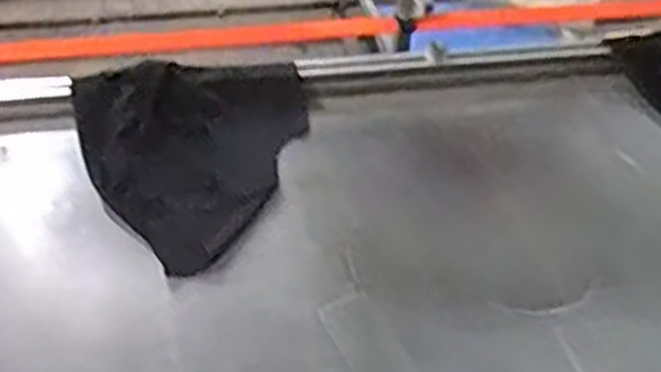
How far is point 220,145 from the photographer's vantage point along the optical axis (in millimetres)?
1422

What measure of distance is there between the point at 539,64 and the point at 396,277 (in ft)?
2.073

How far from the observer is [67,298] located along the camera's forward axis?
1.171 m

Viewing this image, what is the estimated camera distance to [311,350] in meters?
1.097

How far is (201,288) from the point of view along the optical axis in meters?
1.192

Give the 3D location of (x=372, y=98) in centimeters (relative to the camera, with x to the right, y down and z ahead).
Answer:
(6.7, -14.4, 160.0)

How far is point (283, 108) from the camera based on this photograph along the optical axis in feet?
5.058

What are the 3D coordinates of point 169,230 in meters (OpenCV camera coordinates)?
(-0.224, 0.062, 1.284)

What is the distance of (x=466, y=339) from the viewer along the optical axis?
1.143 metres

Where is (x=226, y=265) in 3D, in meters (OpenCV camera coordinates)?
(-0.139, 0.105, 1.229)

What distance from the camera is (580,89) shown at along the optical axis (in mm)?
1632

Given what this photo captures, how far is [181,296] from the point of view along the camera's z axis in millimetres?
1181

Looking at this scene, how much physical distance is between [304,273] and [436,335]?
18.9 cm

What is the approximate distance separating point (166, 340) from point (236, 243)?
195mm

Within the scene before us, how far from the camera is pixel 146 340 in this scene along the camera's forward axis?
111.4 cm
